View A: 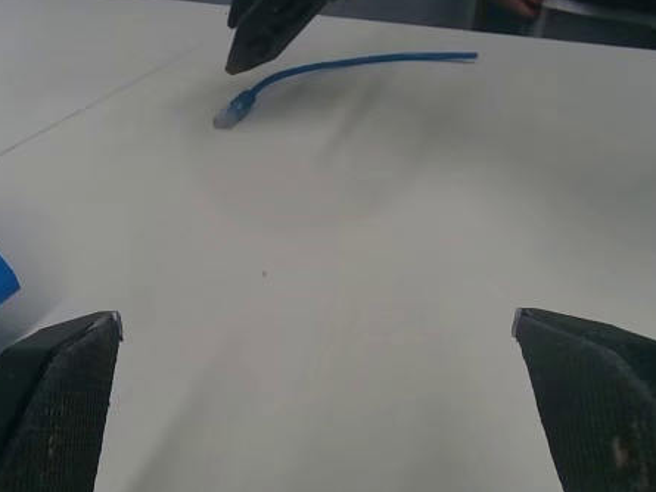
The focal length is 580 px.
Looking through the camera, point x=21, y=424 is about 6.1 centimetres away.
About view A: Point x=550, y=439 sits 9.4 centimetres from the camera.
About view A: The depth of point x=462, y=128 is 36.6 centimetres.
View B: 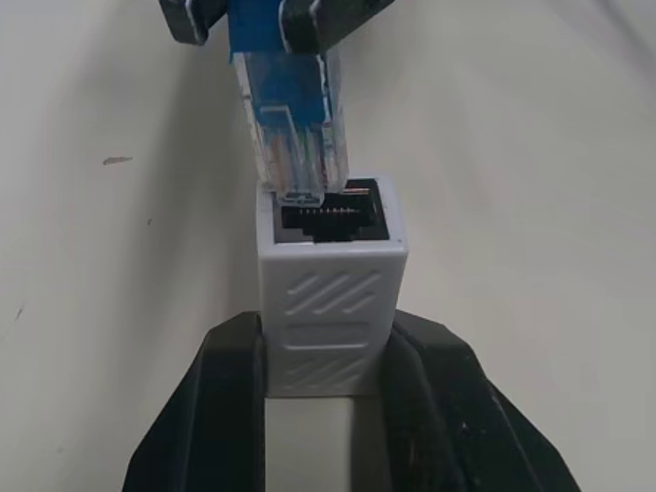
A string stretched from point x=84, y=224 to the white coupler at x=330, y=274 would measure 6.9 centimetres.
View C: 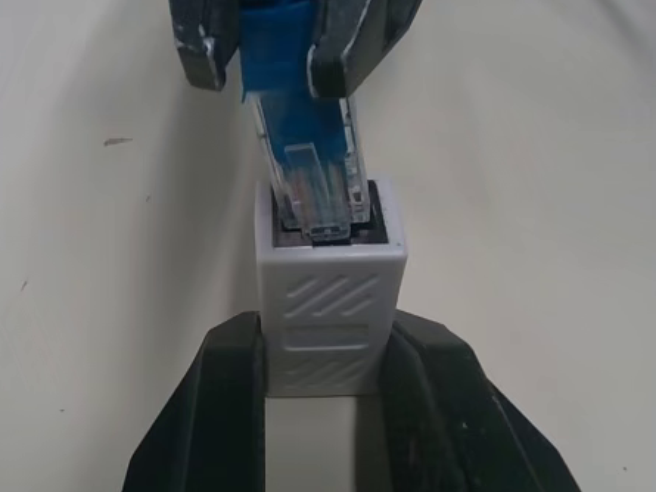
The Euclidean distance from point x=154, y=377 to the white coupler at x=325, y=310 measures 3.8 centimetres.
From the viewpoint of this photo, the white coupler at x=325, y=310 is 8.3 centimetres away.
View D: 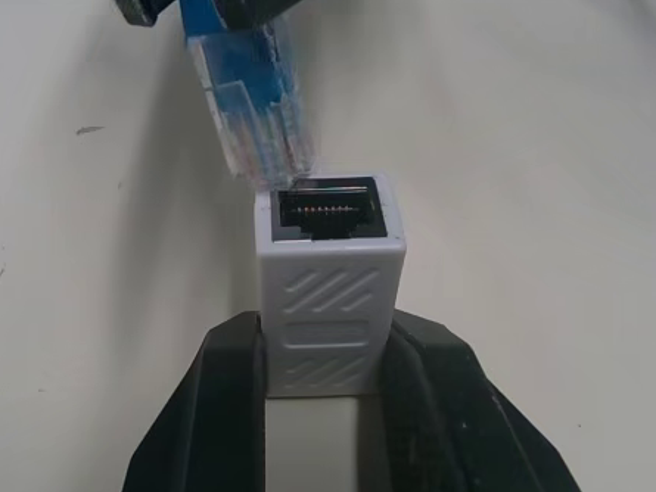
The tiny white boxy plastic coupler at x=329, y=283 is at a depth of 8.1 centimetres.
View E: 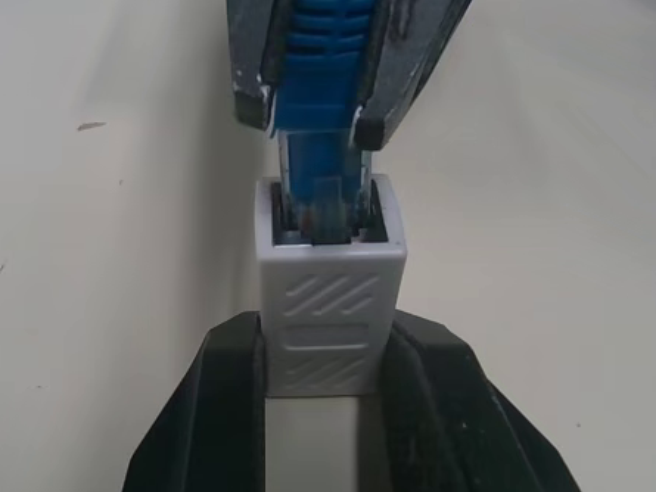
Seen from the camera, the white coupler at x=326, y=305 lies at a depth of 8.2 centimetres.
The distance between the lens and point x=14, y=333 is 10.4 centimetres.
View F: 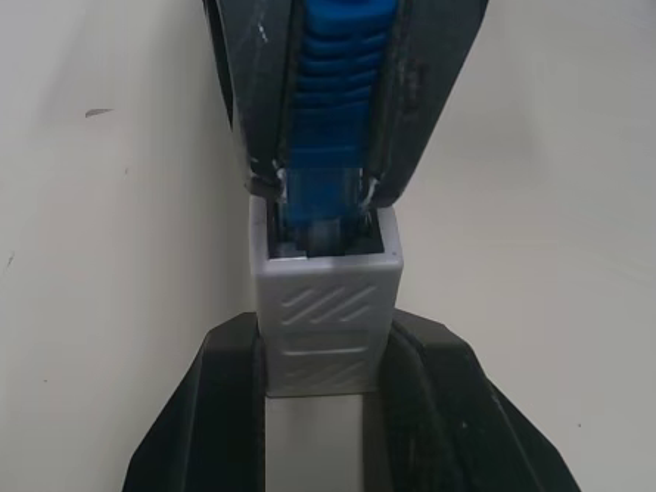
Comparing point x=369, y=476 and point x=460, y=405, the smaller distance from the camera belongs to point x=460, y=405.
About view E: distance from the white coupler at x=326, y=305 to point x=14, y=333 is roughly 6.3 centimetres
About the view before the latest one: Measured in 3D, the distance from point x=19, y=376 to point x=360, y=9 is 8.3 centimetres.
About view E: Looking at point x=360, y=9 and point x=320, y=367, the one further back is point x=320, y=367.
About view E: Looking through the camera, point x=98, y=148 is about 14.0 centimetres away.
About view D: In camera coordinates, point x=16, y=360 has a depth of 10.1 centimetres.
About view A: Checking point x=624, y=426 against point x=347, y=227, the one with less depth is point x=624, y=426.
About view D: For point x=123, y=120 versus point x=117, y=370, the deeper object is point x=123, y=120.
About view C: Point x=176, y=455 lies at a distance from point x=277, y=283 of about 2.7 centimetres.
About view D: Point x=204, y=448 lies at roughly 6.3 centimetres from the camera.
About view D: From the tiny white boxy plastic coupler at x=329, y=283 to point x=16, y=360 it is 6.2 centimetres.
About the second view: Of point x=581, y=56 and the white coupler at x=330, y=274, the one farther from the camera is point x=581, y=56.
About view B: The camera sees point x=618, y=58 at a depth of 17.9 centimetres.
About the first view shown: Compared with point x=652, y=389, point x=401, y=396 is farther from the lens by 12.5 centimetres.
